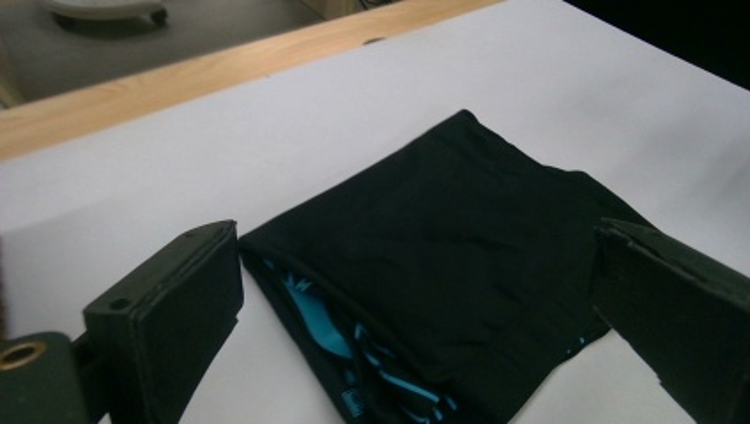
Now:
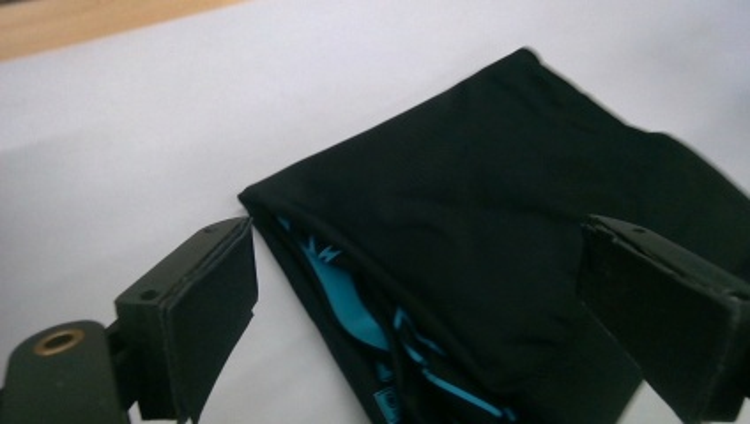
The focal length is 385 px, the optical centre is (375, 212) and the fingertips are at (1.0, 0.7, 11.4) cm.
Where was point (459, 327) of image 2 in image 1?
[405, 335]
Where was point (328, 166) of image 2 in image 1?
[304, 216]
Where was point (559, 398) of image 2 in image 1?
[484, 384]
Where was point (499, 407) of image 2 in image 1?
[439, 394]
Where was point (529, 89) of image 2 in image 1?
[467, 143]
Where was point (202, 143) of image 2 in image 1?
[202, 204]
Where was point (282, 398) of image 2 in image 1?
[269, 405]
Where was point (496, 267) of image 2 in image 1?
[437, 288]
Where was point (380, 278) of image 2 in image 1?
[343, 301]
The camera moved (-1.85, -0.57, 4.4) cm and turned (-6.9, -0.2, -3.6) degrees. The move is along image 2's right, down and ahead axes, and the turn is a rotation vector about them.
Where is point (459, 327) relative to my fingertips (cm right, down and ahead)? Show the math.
Match in image 1: (405, 335)
Lens distortion: small
With the camera's turn undone = (405, 335) rotated by (6.9, 0.2, 3.6) degrees = (399, 287)
Disparity in x = 399 - 459 = -60 px
Pixels from centre = 399 - 375 = 24 px
Depth = (focal length × move right - pixels from centre × move ahead) / disparity = (385 × (-1.85) - 24 × 4.4) / (-60) = (-712.25 - 105.6) / (-60) = -817.85 / (-60) = 13.6 cm
Right of the camera = (x - centre x) × depth / focal length = (459 - 375) × 13.6 / 385 = 3.0 cm
Down from the camera = (y - centre y) × depth / focal length = (327 - 212) × 13.6 / 385 = 4.1 cm
From the fingertips = (right, down, depth) - fingertips = (3.0, 4.1, 13.6) - (1.0, 0.7, 11.4) = (2.0, 3.4, 2.2) cm
Between the fingers? no
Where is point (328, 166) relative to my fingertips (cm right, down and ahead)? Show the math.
Match in image 1: (304, 216)
Lens distortion: small
With the camera's turn undone = (304, 216) rotated by (6.9, 0.2, 3.6) degrees = (306, 165)
Disparity in x = 306 - 328 = -22 px
Pixels from centre = 306 - 375 = -69 px
Depth = (focal length × move right - pixels from centre × move ahead) / disparity = (385 × (-1.85) - (-69) × 4.4) / (-22) = (-712.25 - (-303.6)) / (-22) = -408.65 / (-22) = 18.6 cm
Right of the camera = (x - centre x) × depth / focal length = (328 - 375) × 18.6 / 385 = -2.3 cm
Down from the camera = (y - centre y) × depth / focal length = (166 - 212) × 18.6 / 385 = -2.2 cm
From the fingertips = (right, down, depth) - fingertips = (-2.3, -2.2, 18.6) - (1.0, 0.7, 11.4) = (-3.3, -2.9, 7.2) cm
Between the fingers? no
